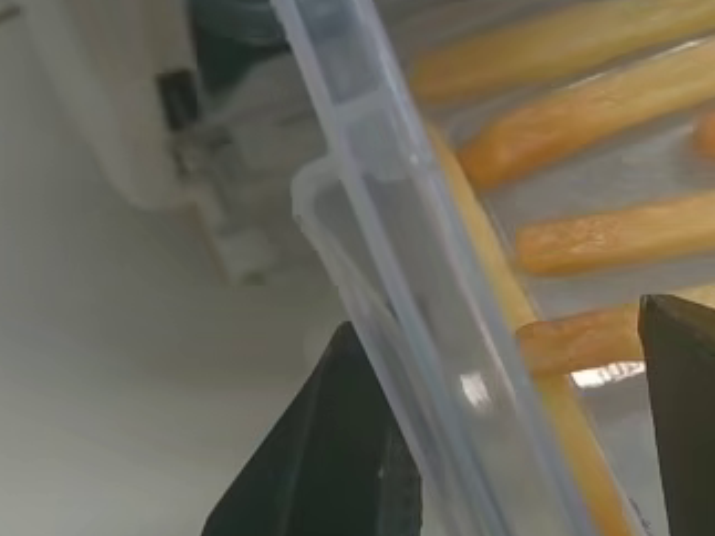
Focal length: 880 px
Depth of the point at (x=671, y=109) from the viewer? (Unit: metres) Answer: From the viewpoint of this photo, the point at (x=671, y=109) is 0.141 m away.
What's the z-distance of the point at (x=229, y=506) from the camera? (Unit: metres) Answer: The range from the camera to the point at (x=229, y=506) is 0.070 m.
Checking: how far is the point at (x=691, y=251) from my camera right now? (Unit: metres) Answer: From the viewpoint of this photo, the point at (x=691, y=251) is 0.135 m away.
Tell which is farther away: the point at (x=558, y=196) or the point at (x=412, y=410). Answer: Measured from the camera, the farther of the point at (x=558, y=196) and the point at (x=412, y=410) is the point at (x=558, y=196).
how far the point at (x=691, y=251) from the point at (x=693, y=160)
(Unit: metres) Answer: The Euclidean distance from the point at (x=691, y=251) to the point at (x=693, y=160) measures 0.017 m.
